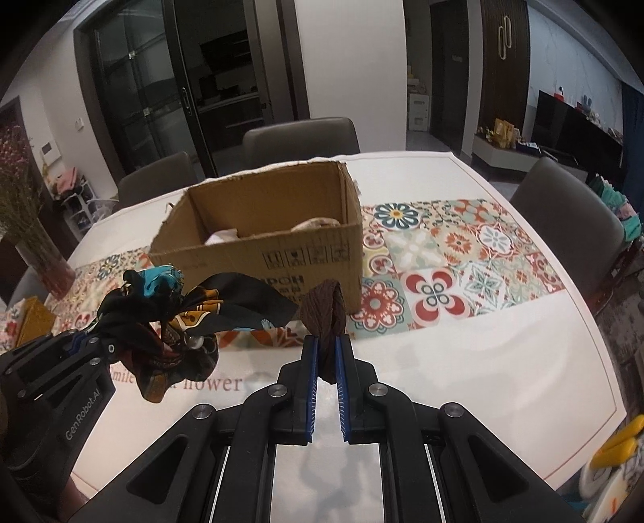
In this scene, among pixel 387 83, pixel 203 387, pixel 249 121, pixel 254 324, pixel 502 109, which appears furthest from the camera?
pixel 249 121

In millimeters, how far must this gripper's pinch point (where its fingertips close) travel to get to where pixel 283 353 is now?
194

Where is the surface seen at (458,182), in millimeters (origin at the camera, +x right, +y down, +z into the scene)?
(349, -250, 555)

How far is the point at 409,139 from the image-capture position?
2.829 meters

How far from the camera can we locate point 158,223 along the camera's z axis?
57.7 centimetres

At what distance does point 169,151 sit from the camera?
54.90 inches

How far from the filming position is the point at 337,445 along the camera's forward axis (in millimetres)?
224

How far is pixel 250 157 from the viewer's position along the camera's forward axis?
0.720m

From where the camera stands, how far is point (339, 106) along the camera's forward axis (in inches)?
48.18

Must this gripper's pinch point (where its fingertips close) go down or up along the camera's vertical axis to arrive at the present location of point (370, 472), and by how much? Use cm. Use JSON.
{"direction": "down", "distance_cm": 17.0}

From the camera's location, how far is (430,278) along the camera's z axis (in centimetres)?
36.2

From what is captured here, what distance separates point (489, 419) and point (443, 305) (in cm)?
17.4

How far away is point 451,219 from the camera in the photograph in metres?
0.453

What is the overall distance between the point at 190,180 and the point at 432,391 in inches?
35.01

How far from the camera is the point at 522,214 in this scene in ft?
1.736

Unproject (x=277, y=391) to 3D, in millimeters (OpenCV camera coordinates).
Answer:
(-16, 38, 77)

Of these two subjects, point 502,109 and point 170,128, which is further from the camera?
point 502,109

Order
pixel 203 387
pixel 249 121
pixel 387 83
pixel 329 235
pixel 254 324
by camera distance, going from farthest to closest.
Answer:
pixel 249 121 > pixel 387 83 > pixel 203 387 > pixel 329 235 > pixel 254 324

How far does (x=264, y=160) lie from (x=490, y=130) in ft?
7.968

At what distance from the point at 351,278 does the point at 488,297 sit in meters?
0.232

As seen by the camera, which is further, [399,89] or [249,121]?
[249,121]

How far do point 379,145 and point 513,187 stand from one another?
1.674 metres

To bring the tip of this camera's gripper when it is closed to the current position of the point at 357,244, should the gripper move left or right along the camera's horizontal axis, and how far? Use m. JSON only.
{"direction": "right", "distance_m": 0.029}

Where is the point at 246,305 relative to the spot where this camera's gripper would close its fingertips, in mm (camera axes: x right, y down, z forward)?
(-60, -15, 49)

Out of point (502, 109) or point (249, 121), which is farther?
point (249, 121)

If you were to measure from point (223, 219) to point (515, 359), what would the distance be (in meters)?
0.482

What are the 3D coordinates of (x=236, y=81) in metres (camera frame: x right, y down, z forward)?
(-1.312, -2.885, 2.620)
